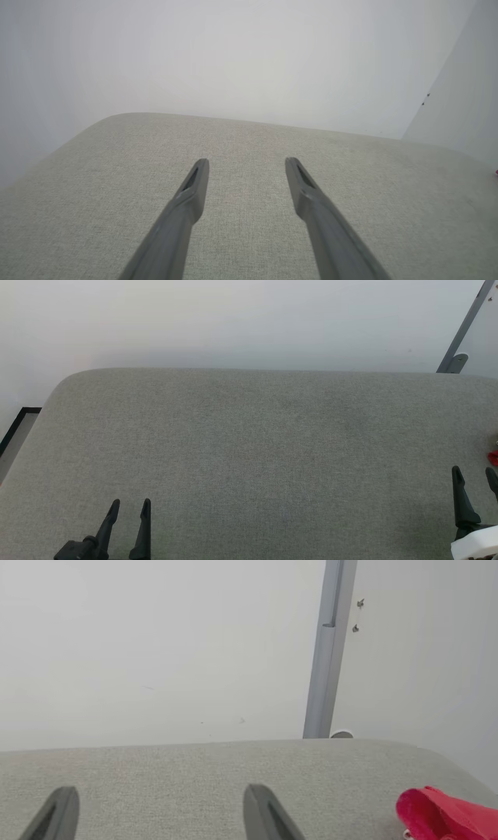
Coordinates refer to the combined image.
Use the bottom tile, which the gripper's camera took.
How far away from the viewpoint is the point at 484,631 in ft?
2.380

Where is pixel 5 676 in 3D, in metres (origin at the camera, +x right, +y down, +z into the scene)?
(-0.371, -0.039, 0.569)

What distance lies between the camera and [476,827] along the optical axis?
0.964 feet

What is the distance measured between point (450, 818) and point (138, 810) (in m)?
0.227

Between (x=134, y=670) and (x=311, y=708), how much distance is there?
0.297m

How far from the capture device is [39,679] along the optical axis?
585 mm

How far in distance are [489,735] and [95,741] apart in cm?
68.1

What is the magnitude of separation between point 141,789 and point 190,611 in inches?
12.57

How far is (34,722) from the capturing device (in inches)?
23.96

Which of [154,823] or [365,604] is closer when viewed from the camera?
[154,823]

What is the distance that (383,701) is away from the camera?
0.731m

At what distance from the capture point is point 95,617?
1.876ft

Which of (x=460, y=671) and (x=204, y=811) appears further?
(x=460, y=671)

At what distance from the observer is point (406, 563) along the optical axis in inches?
25.73

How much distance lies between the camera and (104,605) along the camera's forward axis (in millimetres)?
569

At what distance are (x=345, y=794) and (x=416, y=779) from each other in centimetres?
8.1

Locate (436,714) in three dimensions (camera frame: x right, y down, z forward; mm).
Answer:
(304, 26, 764)

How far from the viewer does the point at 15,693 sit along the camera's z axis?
1.912 feet

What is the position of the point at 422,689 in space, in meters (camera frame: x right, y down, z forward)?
(0.273, -0.014, 0.740)

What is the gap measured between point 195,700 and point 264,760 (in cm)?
25.9
